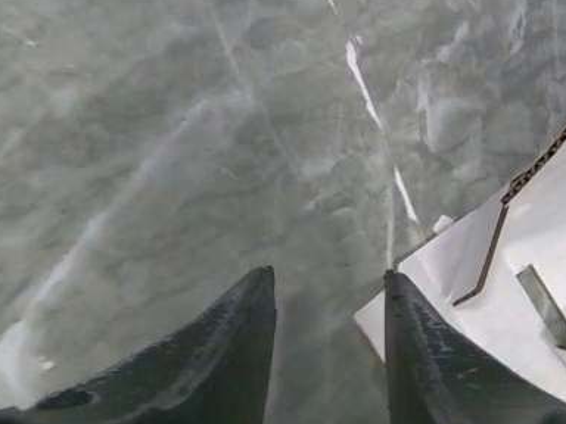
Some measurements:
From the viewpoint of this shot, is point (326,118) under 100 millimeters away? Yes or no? no
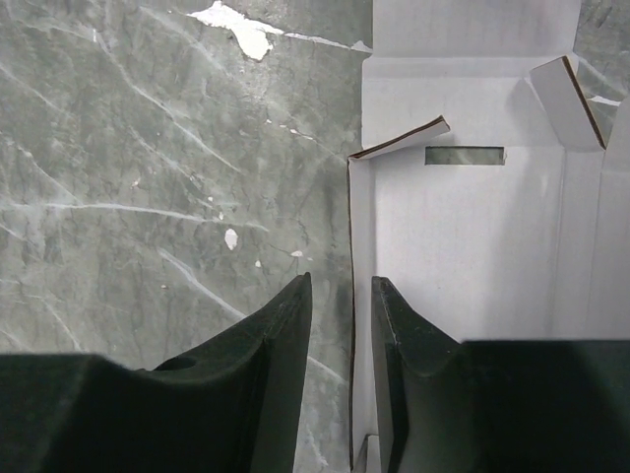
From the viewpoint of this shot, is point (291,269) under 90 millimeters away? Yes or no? no
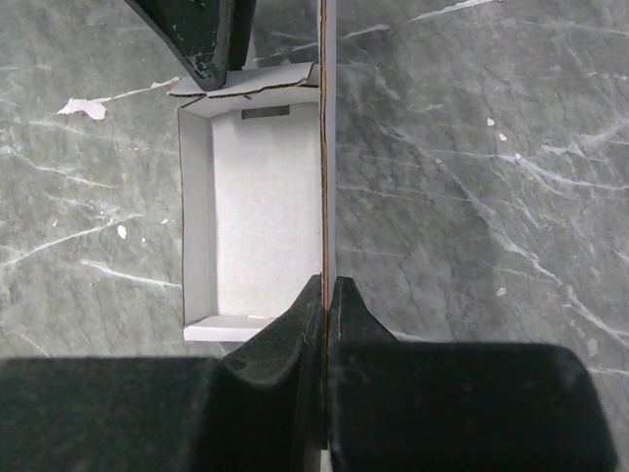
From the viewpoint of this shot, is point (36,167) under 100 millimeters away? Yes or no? no
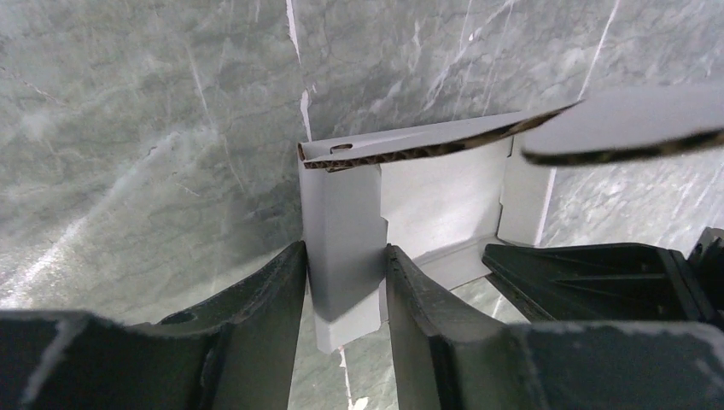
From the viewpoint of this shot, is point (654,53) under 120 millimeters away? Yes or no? no
